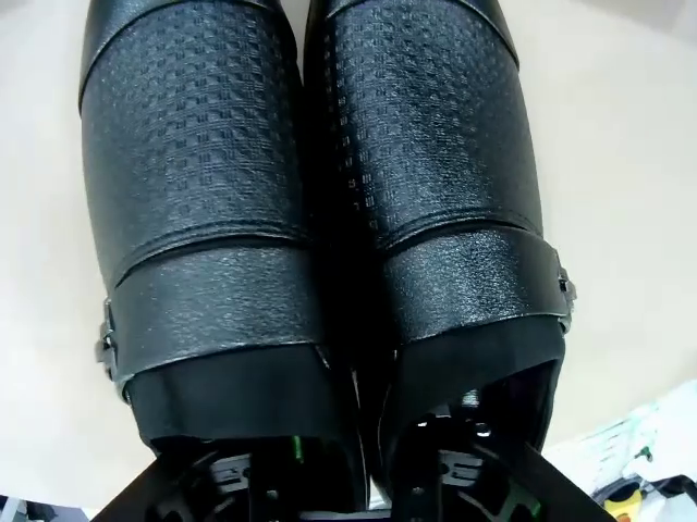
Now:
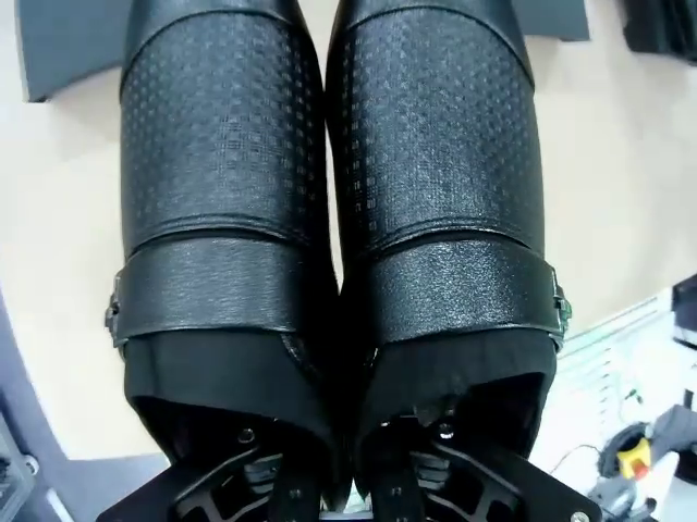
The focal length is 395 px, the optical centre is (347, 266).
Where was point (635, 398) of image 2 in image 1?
[645, 456]
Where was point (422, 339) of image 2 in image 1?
moved
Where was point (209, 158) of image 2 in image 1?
moved
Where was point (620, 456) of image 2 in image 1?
[608, 506]
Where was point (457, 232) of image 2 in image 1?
moved
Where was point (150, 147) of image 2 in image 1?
moved
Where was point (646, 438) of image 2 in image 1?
[640, 490]
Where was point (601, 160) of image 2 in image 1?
out of view
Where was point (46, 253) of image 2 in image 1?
out of view
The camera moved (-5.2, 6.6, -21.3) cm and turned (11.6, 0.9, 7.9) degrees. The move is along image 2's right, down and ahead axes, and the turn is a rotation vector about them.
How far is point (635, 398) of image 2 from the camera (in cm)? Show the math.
Same point in image 1: (645, 456)
Lens distortion: too large to triangulate
Depth by eye ≈ 63.2 cm
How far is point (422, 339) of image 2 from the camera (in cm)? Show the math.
Same point in image 1: it moved, so can't triangulate
Depth by eye ≈ 9.3 cm
